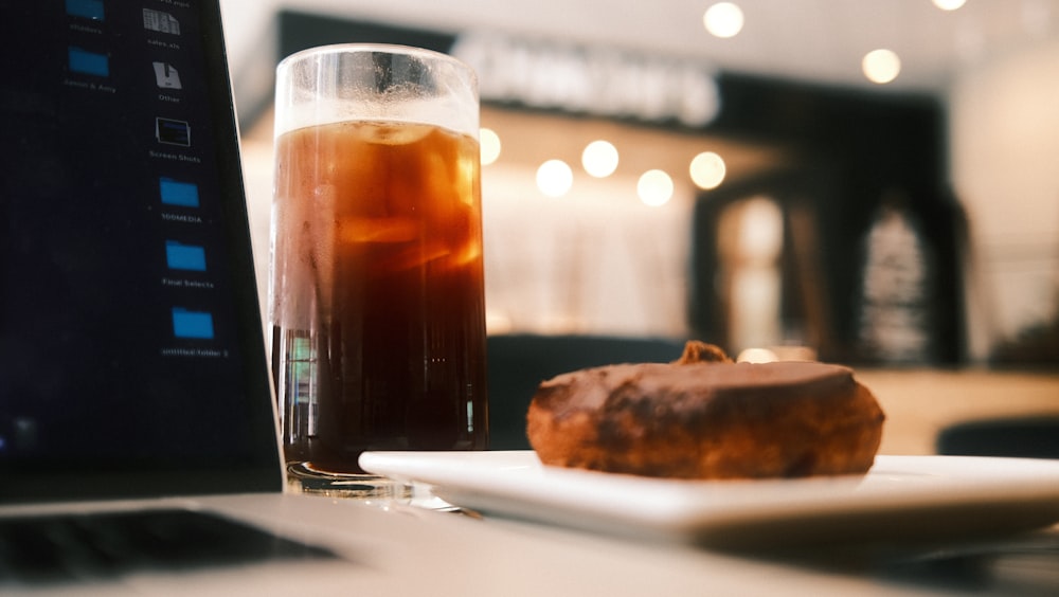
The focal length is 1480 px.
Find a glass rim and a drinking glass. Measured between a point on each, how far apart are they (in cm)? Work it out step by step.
Glass rim: pixel (376, 51), depth ≈ 47.8 cm
Drinking glass: pixel (374, 260), depth ≈ 47.0 cm
Difference across the image ≈ 6.8 cm
Depth difference = 47.8 − 47.0 = 0.8 cm
Distance = √(difference across the image² + depth difference²) = √(6.8² + 0.8²) = 6.8 cm
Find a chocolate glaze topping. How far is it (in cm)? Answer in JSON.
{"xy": [689, 386], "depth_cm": 37.4}
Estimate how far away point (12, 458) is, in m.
0.393
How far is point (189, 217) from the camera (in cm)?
43.7
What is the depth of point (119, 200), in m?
0.426
